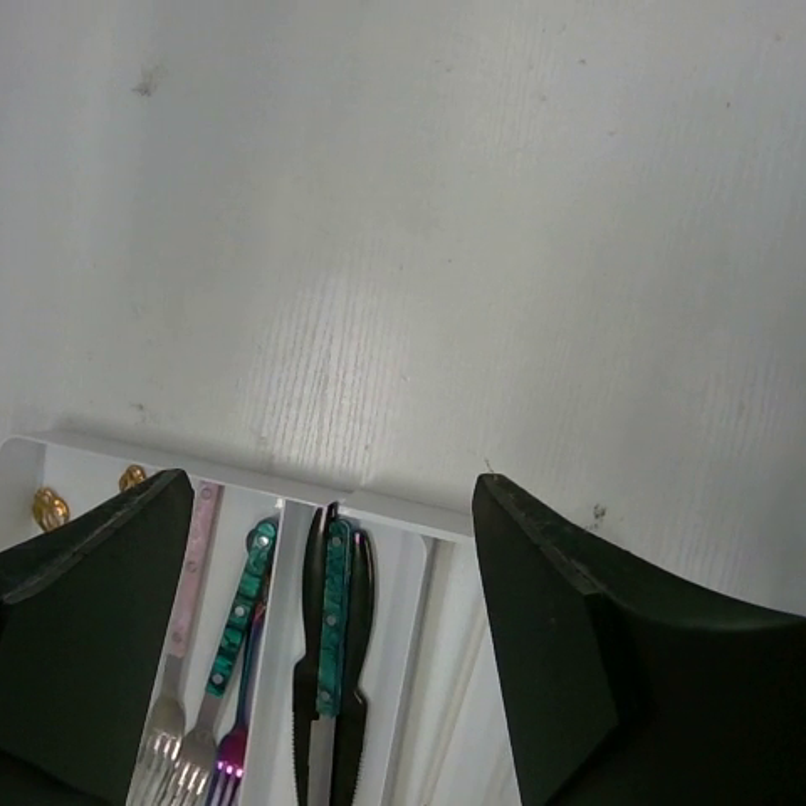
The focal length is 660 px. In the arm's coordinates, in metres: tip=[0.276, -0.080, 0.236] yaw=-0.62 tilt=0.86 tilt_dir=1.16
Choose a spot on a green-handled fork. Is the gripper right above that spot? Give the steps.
Green-handled fork: pixel (242, 588)
Where the gripper would land: (437, 427)
Offset right in the image ~ -0.110 m
Offset up in the image ~ -0.095 m
Image right, in the arm's axes = (cos(yaw), sin(yaw)) = (cos(-0.62), sin(-0.62)) = (0.814, -0.581)
Image up, in the arm's axes = (-sin(yaw), cos(yaw)) = (0.581, 0.814)
Move = offset right * image right + offset up * image up = -0.110 * (0.814, -0.581) + (-0.095) * (0.581, 0.814) = (-0.145, -0.013) m
Target = tip + move = (0.276, -0.080) + (-0.145, -0.013) = (0.131, -0.093) m
Length of the move = sqrt((-0.145)**2 + (-0.013)**2) = 0.146 m
Lined up (within 0.02 m)? 0.146 >= 0.02, so no
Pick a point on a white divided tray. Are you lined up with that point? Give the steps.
White divided tray: pixel (74, 450)
Where the gripper would land: (437, 427)
Offset right in the image ~ -0.229 m
Offset up in the image ~ -0.018 m
Image right, in the arm's axes = (cos(yaw), sin(yaw)) = (cos(-0.62), sin(-0.62)) = (0.814, -0.581)
Image up, in the arm's axes = (-sin(yaw), cos(yaw)) = (0.581, 0.814)
Move = offset right * image right + offset up * image up = -0.229 * (0.814, -0.581) + (-0.018) * (0.581, 0.814) = (-0.197, 0.118) m
Target = tip + move = (0.276, -0.080) + (-0.197, 0.118) = (0.079, 0.038) m
Length of the move = sqrt((-0.197)**2 + 0.118**2) = 0.230 m
Lined up (within 0.02 m)? 0.230 >= 0.02, so no
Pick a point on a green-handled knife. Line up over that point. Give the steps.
Green-handled knife: pixel (334, 588)
Where the gripper would land: (437, 427)
Offset right in the image ~ -0.055 m
Offset up in the image ~ -0.091 m
Image right, in the arm's axes = (cos(yaw), sin(yaw)) = (cos(-0.62), sin(-0.62)) = (0.814, -0.581)
Image up, in the arm's axes = (-sin(yaw), cos(yaw)) = (0.581, 0.814)
Move = offset right * image right + offset up * image up = -0.055 * (0.814, -0.581) + (-0.091) * (0.581, 0.814) = (-0.098, -0.042) m
Target = tip + move = (0.276, -0.080) + (-0.098, -0.042) = (0.178, -0.122) m
Length of the move = sqrt((-0.098)**2 + (-0.042)**2) = 0.107 m
Lined up before moving (within 0.02 m)? 0.107 >= 0.02, so no
